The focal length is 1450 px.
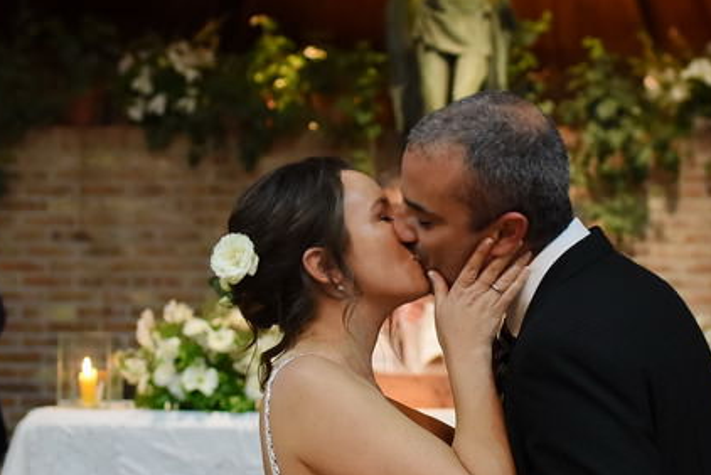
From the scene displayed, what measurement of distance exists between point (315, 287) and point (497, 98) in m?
0.40

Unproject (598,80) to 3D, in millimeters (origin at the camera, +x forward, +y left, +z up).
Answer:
(7833, -1319, 852)

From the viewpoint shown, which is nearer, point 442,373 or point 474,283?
point 474,283

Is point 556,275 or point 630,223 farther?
point 630,223

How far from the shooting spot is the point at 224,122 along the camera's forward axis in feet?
26.2

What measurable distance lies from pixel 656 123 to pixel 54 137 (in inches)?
128

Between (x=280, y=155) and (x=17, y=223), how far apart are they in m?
1.47

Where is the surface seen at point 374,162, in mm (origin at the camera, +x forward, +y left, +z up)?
(7941, -108, 408)

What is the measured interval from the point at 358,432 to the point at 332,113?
629 cm

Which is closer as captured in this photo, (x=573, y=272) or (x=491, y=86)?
(x=573, y=272)

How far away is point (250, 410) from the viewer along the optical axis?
14.5 ft

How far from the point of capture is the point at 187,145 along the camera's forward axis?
8.03 m

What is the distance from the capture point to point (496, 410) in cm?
168

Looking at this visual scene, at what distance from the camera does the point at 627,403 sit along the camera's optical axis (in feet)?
5.04

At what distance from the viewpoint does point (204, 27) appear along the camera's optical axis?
349 inches

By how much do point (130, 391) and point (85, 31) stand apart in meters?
2.44

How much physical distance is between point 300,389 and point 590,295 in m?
0.41

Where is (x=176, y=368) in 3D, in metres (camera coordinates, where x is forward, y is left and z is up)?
(4.48, 0.55, -0.41)

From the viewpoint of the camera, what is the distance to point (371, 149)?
7974 mm

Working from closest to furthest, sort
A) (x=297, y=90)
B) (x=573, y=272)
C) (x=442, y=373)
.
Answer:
(x=573, y=272) < (x=442, y=373) < (x=297, y=90)

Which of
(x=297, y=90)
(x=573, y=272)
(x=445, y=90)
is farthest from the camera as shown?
(x=297, y=90)

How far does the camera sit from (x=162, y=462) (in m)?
4.10

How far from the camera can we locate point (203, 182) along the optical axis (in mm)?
8017
